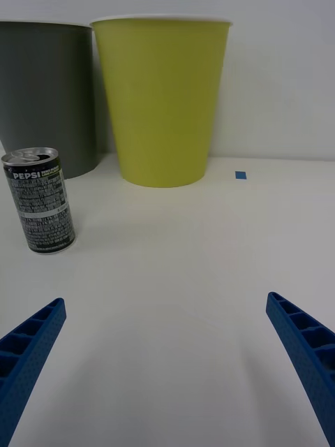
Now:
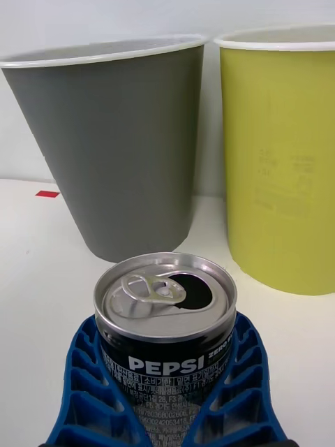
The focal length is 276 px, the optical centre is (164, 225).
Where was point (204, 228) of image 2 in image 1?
[106, 166]
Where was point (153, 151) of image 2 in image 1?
[57, 89]
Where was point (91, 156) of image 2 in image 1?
[15, 88]
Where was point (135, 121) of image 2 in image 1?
[43, 66]
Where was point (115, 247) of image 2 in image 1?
hidden
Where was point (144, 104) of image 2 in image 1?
[47, 55]
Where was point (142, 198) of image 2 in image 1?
[52, 124]
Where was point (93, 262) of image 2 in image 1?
hidden
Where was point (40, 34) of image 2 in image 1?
out of view
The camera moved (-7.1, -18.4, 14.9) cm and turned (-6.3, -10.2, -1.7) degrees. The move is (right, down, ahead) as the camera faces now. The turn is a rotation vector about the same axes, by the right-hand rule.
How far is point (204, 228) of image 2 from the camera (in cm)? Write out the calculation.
In image 1: (106, 166)
Lens distortion: small
With the camera's turn undone = (106, 166) rotated by (6.3, 10.2, 1.7) degrees = (157, 134)
Parallax in y = 134 - 228 = -94 px
Pixels from centre = 134 - 225 = -91 px
Depth = (focal length × move down - pixels from centre × move ahead) / parallax = (276 × (-18.4) - (-91) × 14.9) / (-94) = (-5078.4 - (-1355.9)) / (-94) = -3722.5 / (-94) = 39.6 cm
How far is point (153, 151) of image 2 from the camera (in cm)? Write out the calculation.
In image 1: (57, 89)
Lens distortion: small
With the camera's turn undone = (57, 89) rotated by (6.3, 10.2, 1.7) degrees = (110, 55)
Parallax in y = 55 - 151 = -96 px
Pixels from centre = 55 - 225 = -170 px
Depth = (focal length × move down - pixels from centre × move ahead) / parallax = (276 × (-18.4) - (-170) × 14.9) / (-96) = (-5078.4 - (-2533)) / (-96) = -2545.4 / (-96) = 26.5 cm
